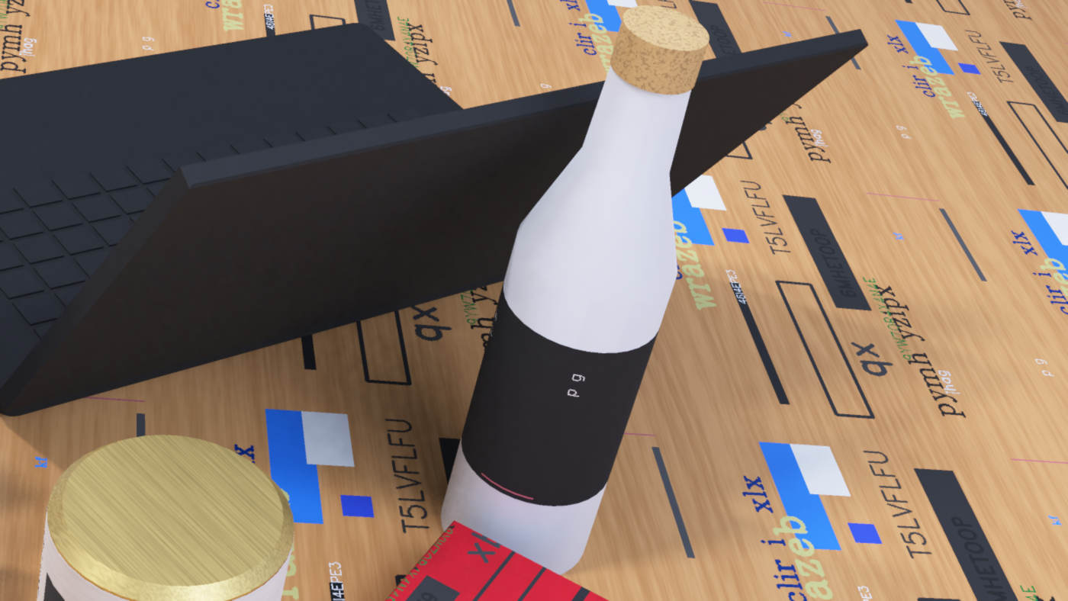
nearest pick (the bottle @ (580, 309), the surface at (329, 326)) - The bottle @ (580, 309)
the bottle @ (580, 309)–the laptop @ (289, 204) distance - 10.8 centimeters
farther item, the laptop @ (289, 204) vs the surface at (8, 129) - The surface at (8, 129)
depth diff the surface at (508, 32) - the surface at (600, 552) - 34.6 centimeters
d_depth(the surface at (744, 8), the surface at (354, 115)) - 24.2 centimeters
camera depth of the surface at (137, 342) - 72.5 centimeters
d(the surface at (137, 342), the surface at (600, 552)) - 20.2 centimeters
